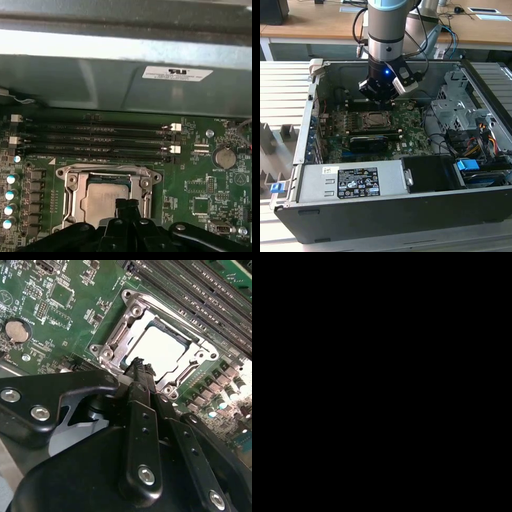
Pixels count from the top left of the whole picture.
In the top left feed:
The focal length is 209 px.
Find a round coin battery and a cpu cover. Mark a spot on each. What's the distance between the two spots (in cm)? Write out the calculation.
Round coin battery: at (224, 156), depth ≈ 20.2 cm
Cpu cover: at (73, 184), depth ≈ 19.7 cm
Gap in the image plane ≈ 14.8 cm
Depth gap = 20.2 − 19.7 = 0.5 cm
Distance = √(gap in the image plane² + depth gap²) = √(14.8² + 0.5²) = 14.8 cm
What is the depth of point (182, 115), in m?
0.20
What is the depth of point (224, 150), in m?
0.20
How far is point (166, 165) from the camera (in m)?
0.21
